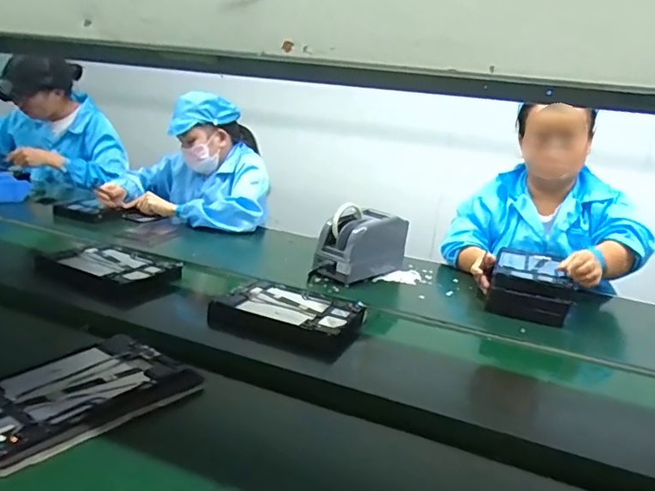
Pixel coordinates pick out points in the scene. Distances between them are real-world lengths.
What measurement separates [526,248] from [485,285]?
7.99 inches

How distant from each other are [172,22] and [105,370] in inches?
20.94

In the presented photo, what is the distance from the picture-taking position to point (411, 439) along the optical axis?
83.1 cm

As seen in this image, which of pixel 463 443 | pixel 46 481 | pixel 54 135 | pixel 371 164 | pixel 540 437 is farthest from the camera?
pixel 371 164

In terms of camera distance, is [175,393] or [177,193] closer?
[175,393]

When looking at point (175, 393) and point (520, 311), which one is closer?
point (175, 393)

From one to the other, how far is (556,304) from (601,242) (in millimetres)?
213

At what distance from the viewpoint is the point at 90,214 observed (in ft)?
4.846

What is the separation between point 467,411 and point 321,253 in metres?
0.641

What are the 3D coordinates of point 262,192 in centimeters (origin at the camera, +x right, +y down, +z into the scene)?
(-18.8, -15.5, 152.2)

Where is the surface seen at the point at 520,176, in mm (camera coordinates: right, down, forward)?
(478, -172, 1247)

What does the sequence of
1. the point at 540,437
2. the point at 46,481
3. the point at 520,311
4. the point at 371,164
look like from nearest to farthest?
1. the point at 46,481
2. the point at 520,311
3. the point at 540,437
4. the point at 371,164

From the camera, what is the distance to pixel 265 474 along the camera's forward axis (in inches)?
29.75

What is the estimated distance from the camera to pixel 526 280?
3.161 feet

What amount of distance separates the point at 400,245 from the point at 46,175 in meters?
1.474

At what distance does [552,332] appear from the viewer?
99.0cm

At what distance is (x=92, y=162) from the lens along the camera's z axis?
1904mm

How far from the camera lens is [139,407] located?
633 millimetres

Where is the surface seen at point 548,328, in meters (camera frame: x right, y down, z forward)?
(0.436, 0.164, 0.988)

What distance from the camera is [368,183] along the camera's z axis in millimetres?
2340

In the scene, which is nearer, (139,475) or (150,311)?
(139,475)

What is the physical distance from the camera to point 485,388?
1371 mm

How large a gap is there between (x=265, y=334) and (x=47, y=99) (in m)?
1.459
